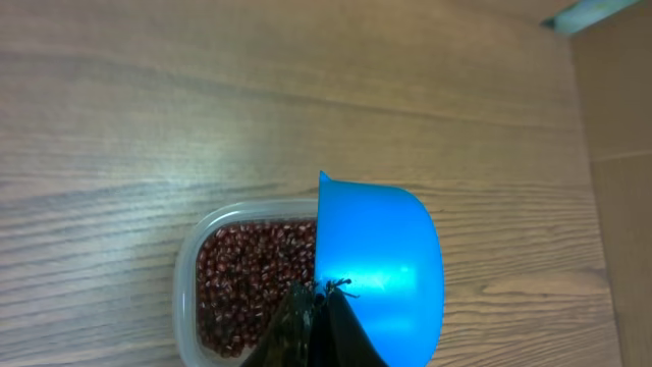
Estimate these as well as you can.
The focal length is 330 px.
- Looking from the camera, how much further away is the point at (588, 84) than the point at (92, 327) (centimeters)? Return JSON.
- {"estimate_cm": 28.1}
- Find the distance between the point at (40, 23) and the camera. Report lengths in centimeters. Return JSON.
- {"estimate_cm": 24.7}
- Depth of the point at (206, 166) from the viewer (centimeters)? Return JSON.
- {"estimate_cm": 28.0}
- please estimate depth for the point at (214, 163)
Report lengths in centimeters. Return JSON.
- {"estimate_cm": 28.3}
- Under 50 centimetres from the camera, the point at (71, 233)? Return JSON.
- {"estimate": true}
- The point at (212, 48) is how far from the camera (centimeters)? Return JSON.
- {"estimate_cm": 29.7}
